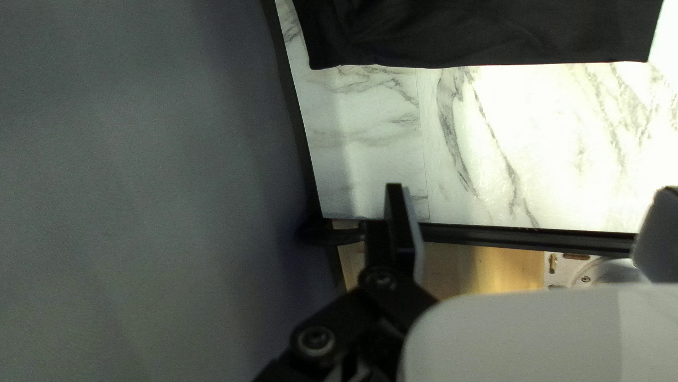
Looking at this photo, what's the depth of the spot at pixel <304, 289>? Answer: about 23.9 inches
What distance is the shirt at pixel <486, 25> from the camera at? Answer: about 15.9 inches
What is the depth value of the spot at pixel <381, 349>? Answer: about 4.1 inches
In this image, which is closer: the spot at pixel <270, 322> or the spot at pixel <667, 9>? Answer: the spot at pixel <667, 9>
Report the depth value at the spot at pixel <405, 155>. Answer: about 19.9 inches
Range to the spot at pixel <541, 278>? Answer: about 20.0 inches
